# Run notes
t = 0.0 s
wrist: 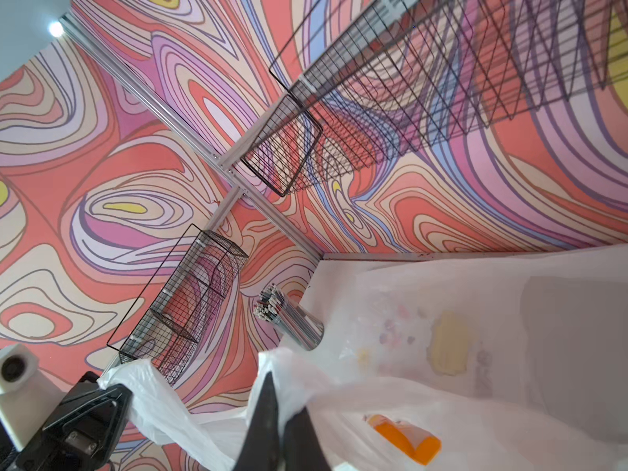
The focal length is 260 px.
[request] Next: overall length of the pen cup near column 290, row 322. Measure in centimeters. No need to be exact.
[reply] Somewhere around 20 centimeters.
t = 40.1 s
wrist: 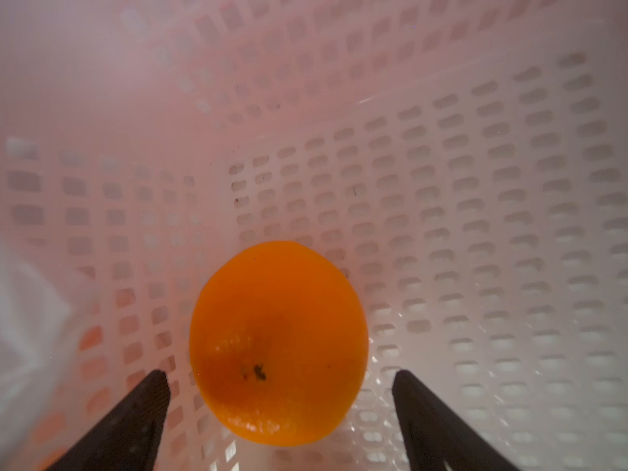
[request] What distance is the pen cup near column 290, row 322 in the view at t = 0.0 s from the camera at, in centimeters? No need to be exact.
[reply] It's roughly 67 centimeters from the lens.
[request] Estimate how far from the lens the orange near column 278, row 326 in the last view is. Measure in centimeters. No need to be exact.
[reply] About 9 centimeters from the camera.
